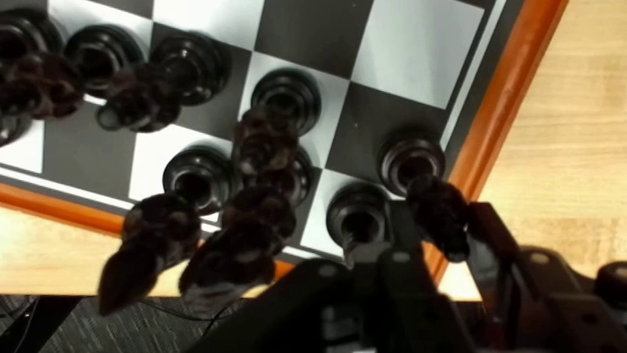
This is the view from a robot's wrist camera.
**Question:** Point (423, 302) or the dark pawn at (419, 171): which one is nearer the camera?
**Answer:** point (423, 302)

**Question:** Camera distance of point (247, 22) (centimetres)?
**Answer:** 19.4

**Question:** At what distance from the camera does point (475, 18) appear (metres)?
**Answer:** 0.181

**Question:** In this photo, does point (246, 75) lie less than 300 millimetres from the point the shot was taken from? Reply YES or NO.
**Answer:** YES

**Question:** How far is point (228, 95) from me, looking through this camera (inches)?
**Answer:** 8.1

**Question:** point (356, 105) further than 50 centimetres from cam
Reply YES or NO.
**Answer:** NO

